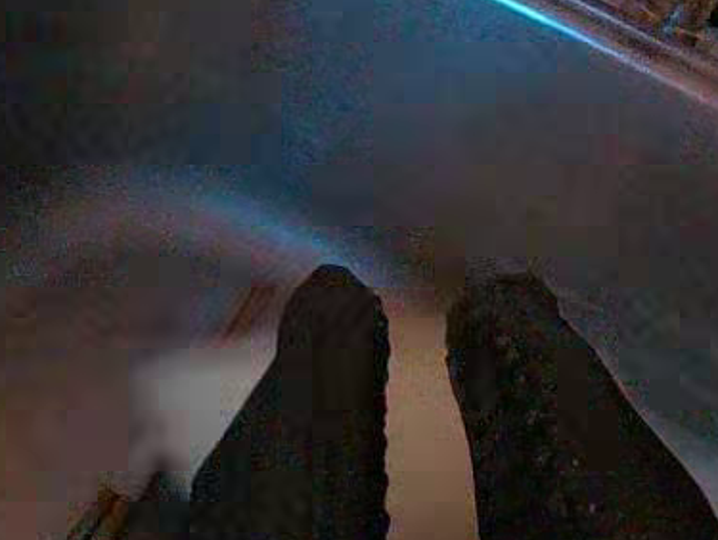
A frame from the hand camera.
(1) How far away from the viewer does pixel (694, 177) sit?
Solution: 31.3 cm.
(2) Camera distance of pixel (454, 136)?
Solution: 33.5 cm.
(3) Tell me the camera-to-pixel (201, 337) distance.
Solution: 34.3 cm.
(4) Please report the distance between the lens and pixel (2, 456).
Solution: 27.9 cm.
